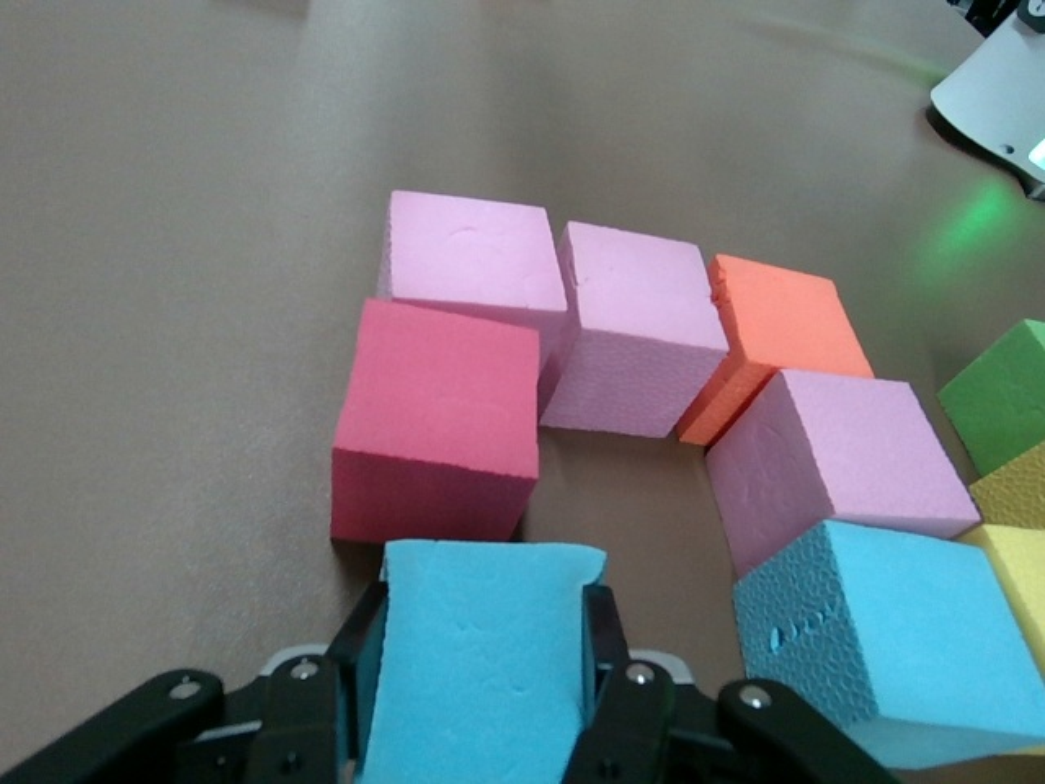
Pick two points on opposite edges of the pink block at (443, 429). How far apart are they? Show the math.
Physical span ≈ 5.7 cm
Edges: (340, 417), (536, 441)
Apparent span = √((536 - 340)² + (441 - 417)²) = 197 px
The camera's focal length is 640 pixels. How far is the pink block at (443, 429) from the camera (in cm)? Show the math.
Distance from the camera = focal length · physical span / apparent span = 640 · 5.7 / 197 = 18.5 cm
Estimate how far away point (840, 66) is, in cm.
63.6
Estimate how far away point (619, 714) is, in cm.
10.1
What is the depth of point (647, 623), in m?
0.229
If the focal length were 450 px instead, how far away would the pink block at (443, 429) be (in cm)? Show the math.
Distance from the camera = focal length · physical span / apparent span = 450 · 5.7 / 197 = 13.0 cm
